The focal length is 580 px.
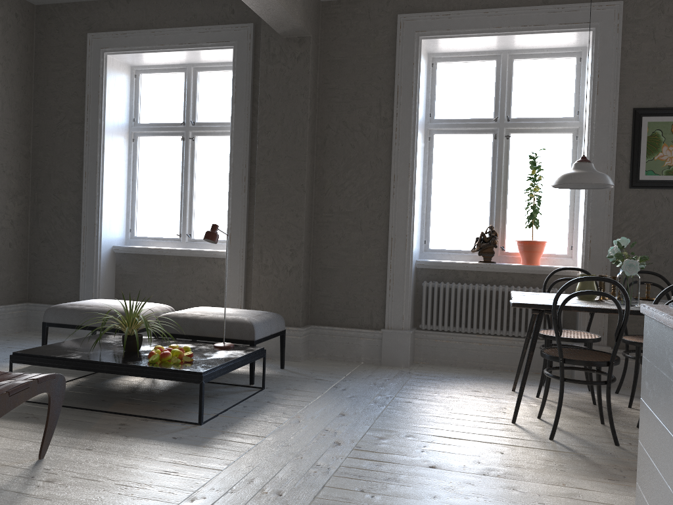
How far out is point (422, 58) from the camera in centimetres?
495

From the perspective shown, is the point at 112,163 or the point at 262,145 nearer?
the point at 262,145

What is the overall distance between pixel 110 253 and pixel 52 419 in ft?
11.2

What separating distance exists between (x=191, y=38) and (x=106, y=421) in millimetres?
3657

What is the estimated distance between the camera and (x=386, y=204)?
4.99 metres

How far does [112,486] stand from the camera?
94.8 inches

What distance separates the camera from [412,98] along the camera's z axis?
4888mm

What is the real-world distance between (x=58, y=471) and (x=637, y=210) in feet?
13.6

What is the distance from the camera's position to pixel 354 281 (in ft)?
16.6

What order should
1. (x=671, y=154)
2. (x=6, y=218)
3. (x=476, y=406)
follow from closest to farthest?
1. (x=476, y=406)
2. (x=671, y=154)
3. (x=6, y=218)

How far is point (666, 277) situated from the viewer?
444 centimetres

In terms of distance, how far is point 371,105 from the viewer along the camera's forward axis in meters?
5.01

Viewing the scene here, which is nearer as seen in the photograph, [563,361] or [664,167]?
[563,361]

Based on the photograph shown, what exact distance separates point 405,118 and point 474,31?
2.91 feet

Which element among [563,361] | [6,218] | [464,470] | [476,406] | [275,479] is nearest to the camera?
[275,479]

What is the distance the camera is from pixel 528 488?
8.34 feet

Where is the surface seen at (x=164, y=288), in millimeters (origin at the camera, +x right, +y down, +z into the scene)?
(-1957, 362, 5784)

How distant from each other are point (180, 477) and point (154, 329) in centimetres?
166

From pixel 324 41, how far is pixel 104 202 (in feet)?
8.73

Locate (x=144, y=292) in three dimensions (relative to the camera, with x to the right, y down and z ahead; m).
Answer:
(-2.18, 0.41, 5.84)

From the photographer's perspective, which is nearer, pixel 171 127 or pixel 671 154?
pixel 671 154

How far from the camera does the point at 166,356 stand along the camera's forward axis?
342 centimetres

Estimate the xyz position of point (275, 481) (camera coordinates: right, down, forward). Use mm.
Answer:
(-374, 990, 2516)
